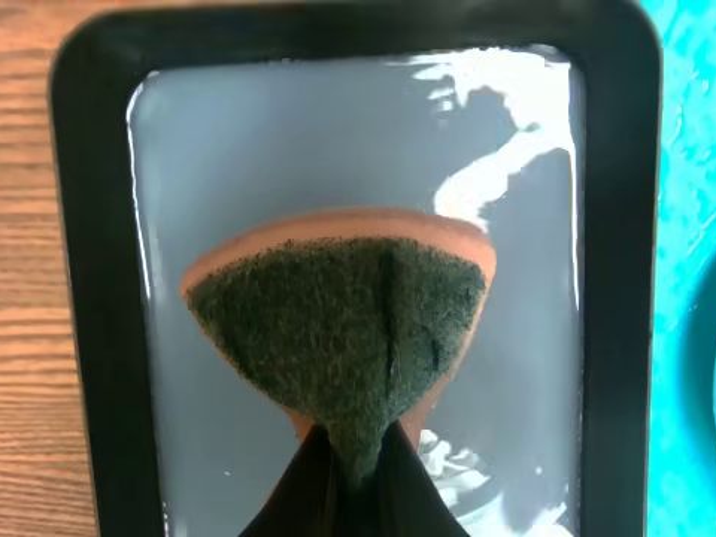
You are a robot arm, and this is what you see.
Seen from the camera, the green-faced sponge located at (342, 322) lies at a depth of 8.3 centimeters.
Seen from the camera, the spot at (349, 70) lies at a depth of 18.1 centimeters.
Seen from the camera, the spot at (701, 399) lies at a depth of 19.0 centimeters.
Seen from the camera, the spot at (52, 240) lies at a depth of 20.0 centimeters.
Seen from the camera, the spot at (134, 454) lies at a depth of 18.9 centimeters.
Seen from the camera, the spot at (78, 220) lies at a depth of 16.5 centimeters.
